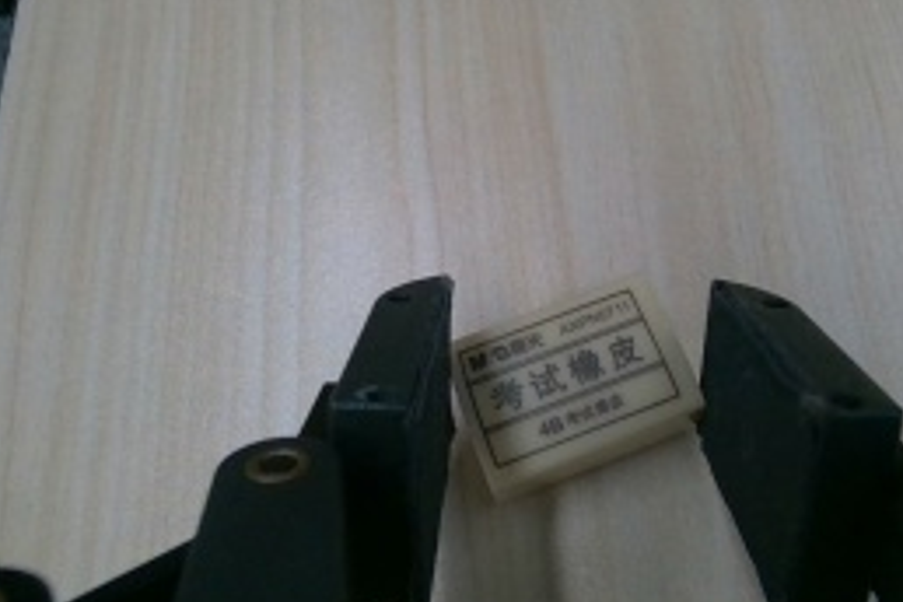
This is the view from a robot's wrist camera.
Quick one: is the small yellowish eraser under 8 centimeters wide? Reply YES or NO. YES.
